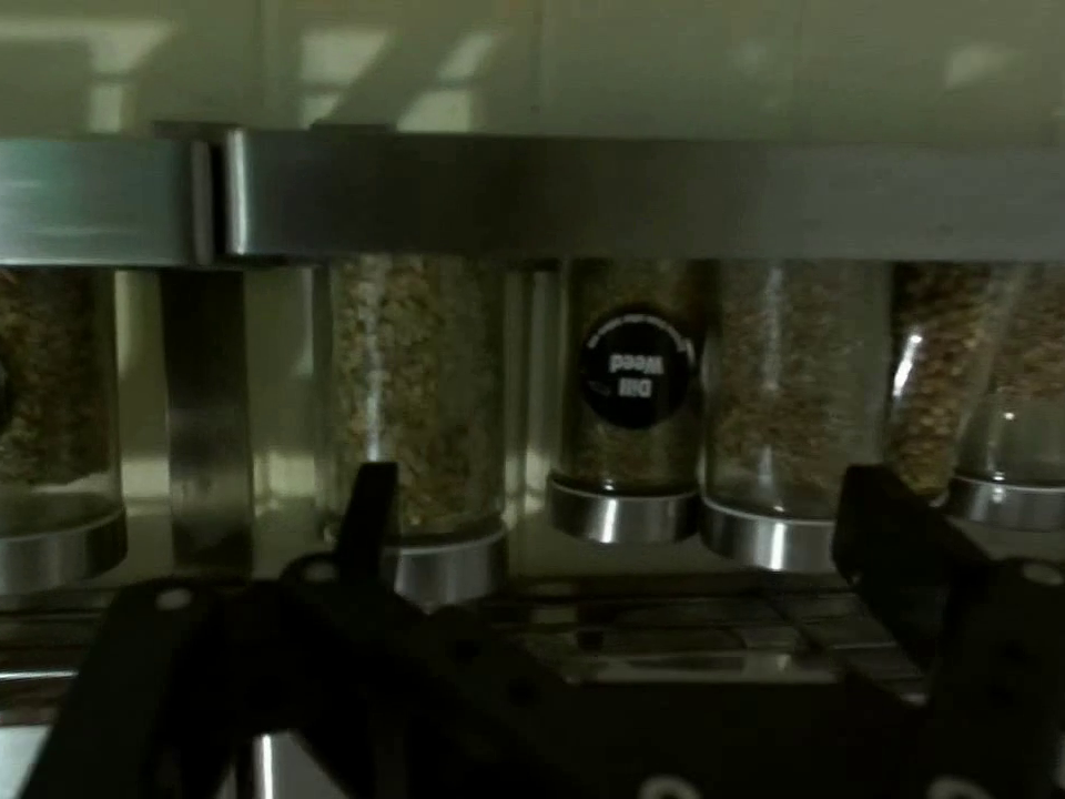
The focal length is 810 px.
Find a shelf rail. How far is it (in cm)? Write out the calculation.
Position in the image: (634, 200)
Endpoints: (455, 135), (456, 253)
Apparent span = sqrt((456 - 455)^2 + (253 - 135)^2) = 118 px
Actual span ≈ 2.3 cm
Distance = focal length * actual span / apparent span = 810 * 2.3 / 118 = 15.8 cm
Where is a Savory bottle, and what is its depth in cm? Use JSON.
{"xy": [30, 388], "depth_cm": 17.6}
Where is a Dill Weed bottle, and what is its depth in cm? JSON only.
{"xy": [630, 443], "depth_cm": 21.1}
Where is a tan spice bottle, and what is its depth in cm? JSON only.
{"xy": [795, 388], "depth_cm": 19.0}
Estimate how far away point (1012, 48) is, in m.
0.25
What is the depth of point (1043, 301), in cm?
21.8
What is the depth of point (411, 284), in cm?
17.9
